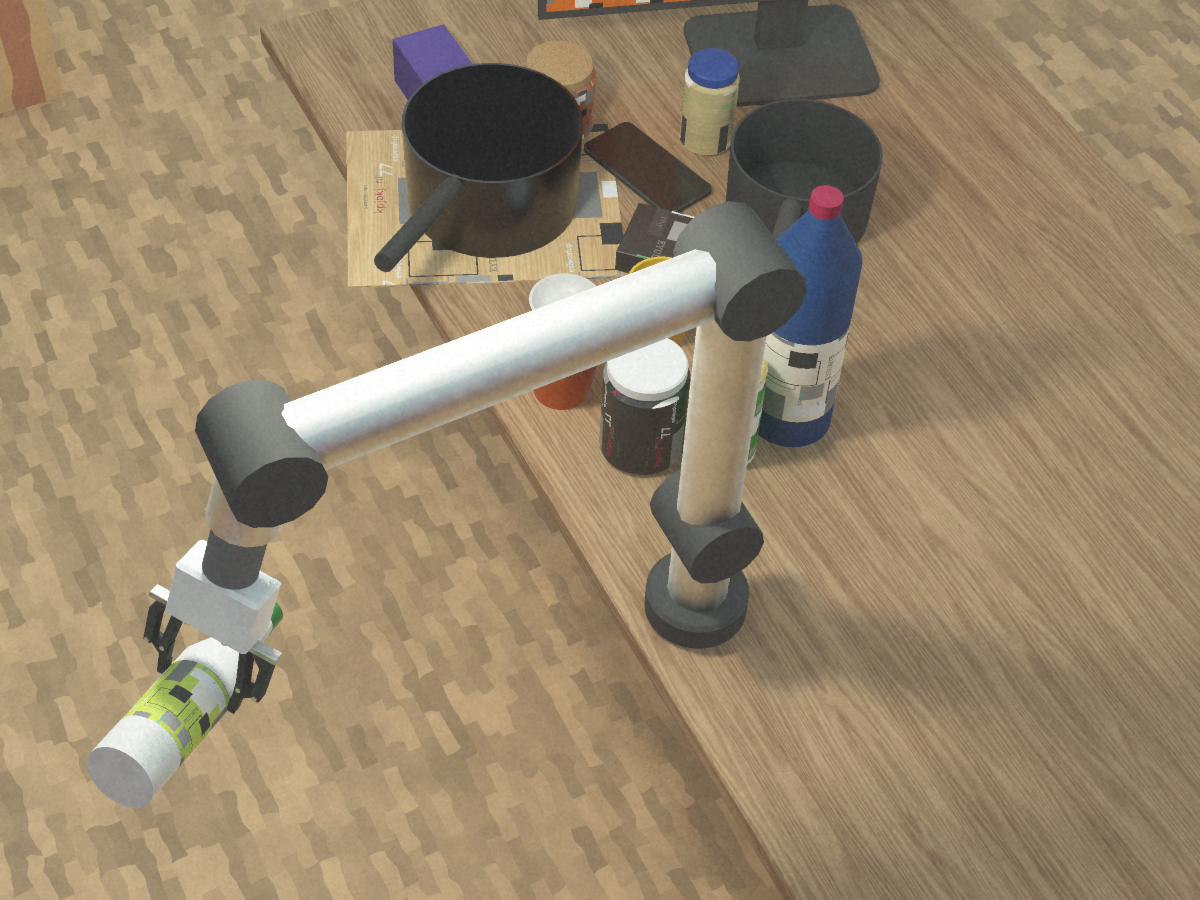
Operator: how much deeper in the frame is pixel <118, 644> than the jar at <645, 408>
Use m.
Robot: 0.66 meters
Operator: hey which is further back, the bottle at <167, 722> or pixel <1140, 709>
Robot: pixel <1140, 709>
Operator: Tell me if the pot at <803, 162> is nearer to the camera than 4.1 meters.
Robot: yes
Operator: depth of pixel <7, 4>
Use m.
Robot: 3.08 meters
